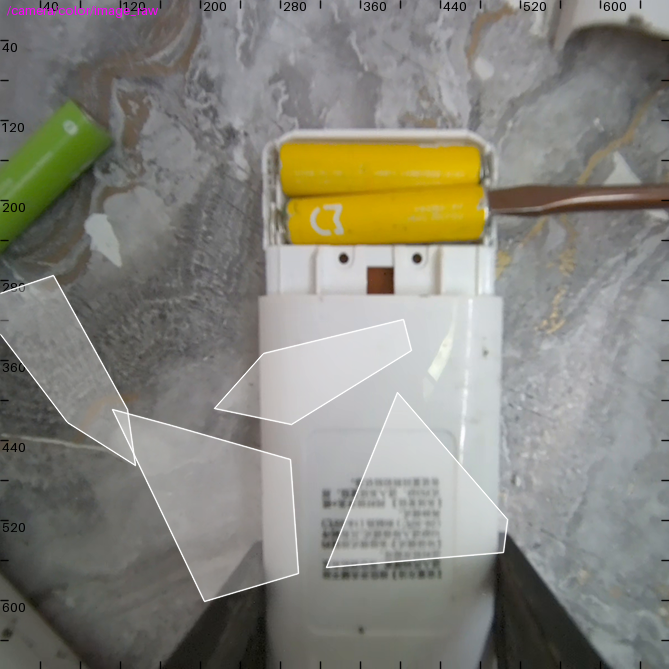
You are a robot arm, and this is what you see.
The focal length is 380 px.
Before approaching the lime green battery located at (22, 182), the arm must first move 7.8 cm left and 8.1 cm up.
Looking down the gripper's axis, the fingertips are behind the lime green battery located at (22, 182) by 2.9 cm.
